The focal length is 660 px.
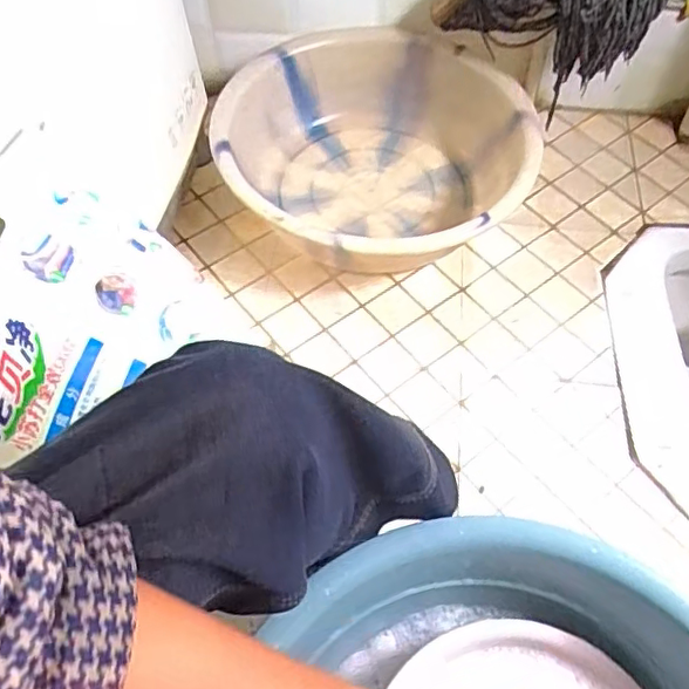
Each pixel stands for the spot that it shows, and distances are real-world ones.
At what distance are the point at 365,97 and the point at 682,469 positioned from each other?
2.727 feet

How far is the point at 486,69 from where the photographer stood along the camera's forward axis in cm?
117.6

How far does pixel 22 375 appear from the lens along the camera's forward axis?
1.956 ft

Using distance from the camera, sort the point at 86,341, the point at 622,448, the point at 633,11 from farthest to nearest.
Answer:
the point at 633,11, the point at 622,448, the point at 86,341

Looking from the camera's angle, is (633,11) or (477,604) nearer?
(477,604)

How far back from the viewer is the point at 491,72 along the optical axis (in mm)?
1167

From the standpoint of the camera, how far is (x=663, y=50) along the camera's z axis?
1.17 m

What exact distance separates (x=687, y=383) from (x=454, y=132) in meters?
0.63

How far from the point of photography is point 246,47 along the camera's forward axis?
1242mm

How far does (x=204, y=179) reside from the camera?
117.7 centimetres

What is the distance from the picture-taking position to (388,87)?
1.23 meters

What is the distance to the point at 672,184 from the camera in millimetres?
1183

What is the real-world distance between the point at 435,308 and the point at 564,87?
0.45 meters

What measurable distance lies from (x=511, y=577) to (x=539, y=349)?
0.42 metres

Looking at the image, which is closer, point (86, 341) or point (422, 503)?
point (422, 503)

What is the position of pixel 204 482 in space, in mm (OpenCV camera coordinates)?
(-74, 73, 350)

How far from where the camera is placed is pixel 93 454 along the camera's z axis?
0.34m

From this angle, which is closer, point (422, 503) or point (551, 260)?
point (422, 503)

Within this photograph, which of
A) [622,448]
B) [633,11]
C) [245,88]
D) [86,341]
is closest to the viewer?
[86,341]

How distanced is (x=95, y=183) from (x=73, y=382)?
211mm

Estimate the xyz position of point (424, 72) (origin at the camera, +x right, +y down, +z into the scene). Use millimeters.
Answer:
(146, -494, 1197)

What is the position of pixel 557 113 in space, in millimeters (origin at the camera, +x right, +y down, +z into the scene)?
(400, -435, 1240)

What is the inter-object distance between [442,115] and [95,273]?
2.679 ft
